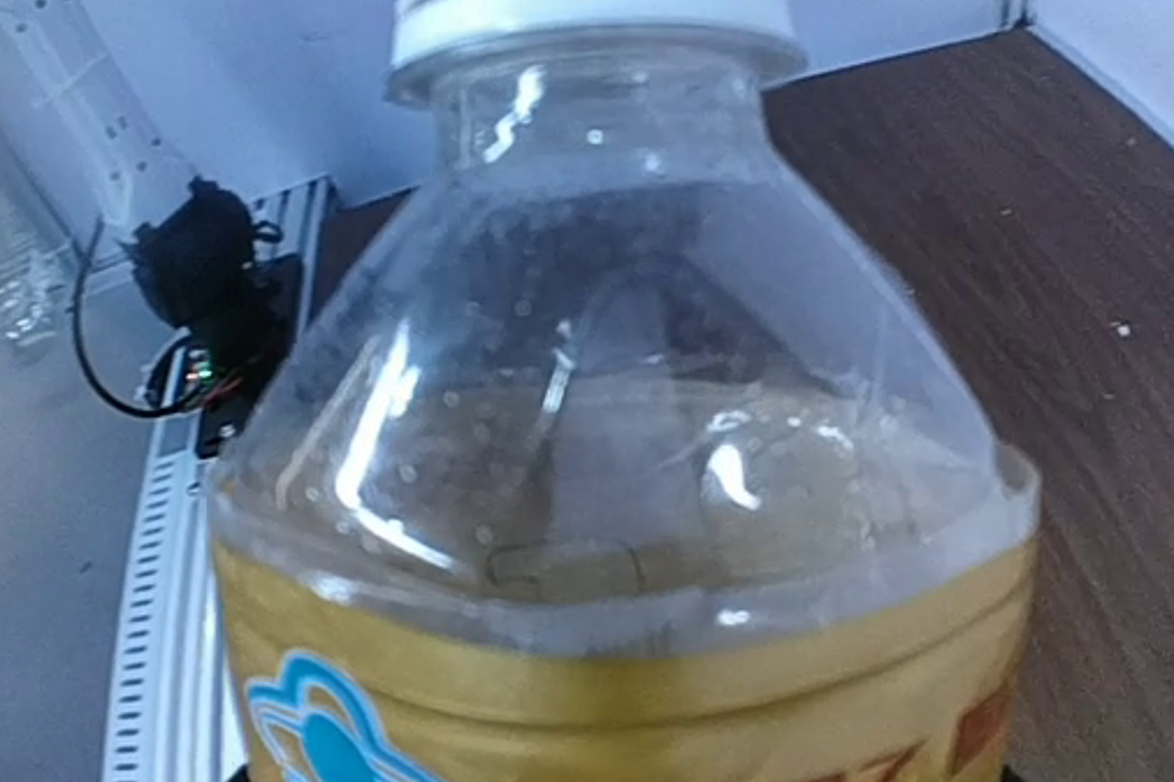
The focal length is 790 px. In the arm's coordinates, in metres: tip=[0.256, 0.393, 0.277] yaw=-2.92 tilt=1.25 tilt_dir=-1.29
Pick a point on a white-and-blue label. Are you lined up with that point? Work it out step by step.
White-and-blue label: pixel (314, 718)
Going straight down, the gripper lands at: (620, 723)
Offset right in the picture ≈ -0.013 m
Offset up in the picture ≈ -0.016 m
Picture right, in the arm's axes = (cos(yaw), sin(yaw)) = (cos(-2.92), sin(-2.92)) = (-0.976, -0.220)
Picture up, in the arm's axes = (-sin(yaw), cos(yaw)) = (0.220, -0.976)
Move = offset right × picture right + offset up × picture up = -0.013 × (-0.976, -0.220) + (-0.016) × (0.220, -0.976) = (0.009, 0.018) m
Goal = tip + move = (0.256, 0.393) + (0.009, 0.018) = (0.265, 0.411) m
Distance to move = √(0.009² + 0.018²) = 0.02012 m
Lined up (within 0.02 m)? 0.02012 ≥ 0.02, so no
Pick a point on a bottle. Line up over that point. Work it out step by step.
Bottle: pixel (625, 525)
Going straight down, the gripper lands at: (620, 723)
Offset right in the picture ≈ 0.011 m
Offset up in the picture ≈ -0.003 m
Picture right, in the arm's axes = (cos(yaw), sin(yaw)) = (cos(-2.92), sin(-2.92)) = (-0.976, -0.220)
Picture up, in the arm's axes = (-sin(yaw), cos(yaw)) = (0.220, -0.976)
Move = offset right × picture right + offset up × picture up = 0.011 × (-0.976, -0.220) + (-0.003) × (0.220, -0.976) = (-0.011, 0.001) m
Goal = tip + move = (0.256, 0.393) + (-0.011, 0.001) = (0.245, 0.394) m
Distance to move = √((-0.011)² + 0.001²) = 0.011 m
Lined up before the move (within 0.02 m)? 0.011 < 0.02, so yes
